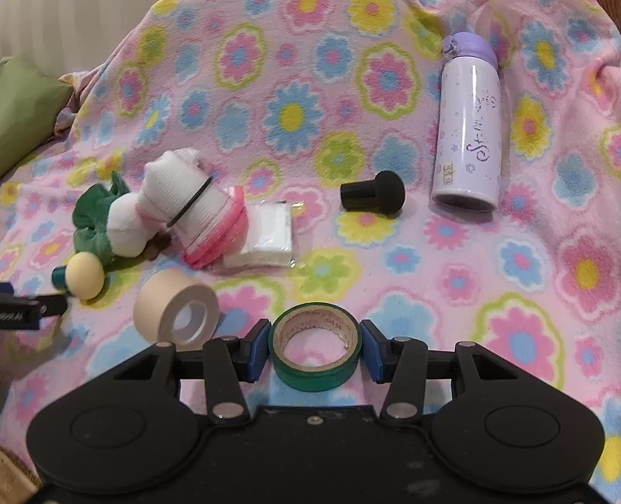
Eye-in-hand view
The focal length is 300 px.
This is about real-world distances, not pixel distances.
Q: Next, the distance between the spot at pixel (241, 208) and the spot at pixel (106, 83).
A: ~35.0 cm.
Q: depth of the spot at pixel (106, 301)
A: ~19.4 cm.
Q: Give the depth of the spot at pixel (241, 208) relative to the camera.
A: ~20.0 cm.
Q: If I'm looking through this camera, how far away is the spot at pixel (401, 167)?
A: ~27.4 cm.
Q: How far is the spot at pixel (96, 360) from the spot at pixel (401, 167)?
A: ~30.5 cm.
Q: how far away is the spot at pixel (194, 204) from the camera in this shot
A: ~17.5 cm.
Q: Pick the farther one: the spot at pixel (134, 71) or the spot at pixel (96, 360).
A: The spot at pixel (134, 71).
